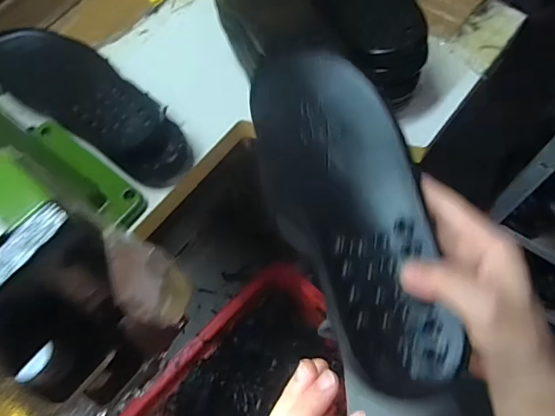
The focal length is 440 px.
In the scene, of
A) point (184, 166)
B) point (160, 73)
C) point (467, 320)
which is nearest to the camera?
point (467, 320)

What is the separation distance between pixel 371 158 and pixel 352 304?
4.27 inches

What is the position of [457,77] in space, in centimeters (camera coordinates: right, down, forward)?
(22.7, -16.6, 56.9)

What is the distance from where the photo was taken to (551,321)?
1.06 metres

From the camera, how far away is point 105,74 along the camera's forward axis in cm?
54.9

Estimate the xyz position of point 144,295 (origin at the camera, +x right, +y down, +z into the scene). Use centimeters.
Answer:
(-5.0, 3.3, 16.6)

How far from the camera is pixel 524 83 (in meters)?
1.56

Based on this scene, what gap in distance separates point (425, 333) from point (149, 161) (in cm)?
35.9

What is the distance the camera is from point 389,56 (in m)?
0.48

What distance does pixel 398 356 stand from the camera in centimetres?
28.1

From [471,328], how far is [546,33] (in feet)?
5.19

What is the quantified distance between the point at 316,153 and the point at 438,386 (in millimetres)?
179

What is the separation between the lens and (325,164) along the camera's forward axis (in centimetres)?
33.8

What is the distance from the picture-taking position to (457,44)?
594 millimetres

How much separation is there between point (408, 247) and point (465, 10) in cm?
45.8

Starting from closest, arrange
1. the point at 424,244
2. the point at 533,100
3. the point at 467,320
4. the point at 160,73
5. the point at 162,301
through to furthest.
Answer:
the point at 162,301, the point at 467,320, the point at 424,244, the point at 160,73, the point at 533,100

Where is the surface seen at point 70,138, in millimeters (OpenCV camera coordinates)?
(-256, -86, 546)

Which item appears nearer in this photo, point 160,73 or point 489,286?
point 489,286

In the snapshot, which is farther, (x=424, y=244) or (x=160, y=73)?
(x=160, y=73)

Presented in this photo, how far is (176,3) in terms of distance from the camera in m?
0.65

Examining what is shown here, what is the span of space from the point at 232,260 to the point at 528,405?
1.05 metres

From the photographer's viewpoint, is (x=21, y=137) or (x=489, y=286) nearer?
(x=489, y=286)

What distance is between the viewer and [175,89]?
678 millimetres
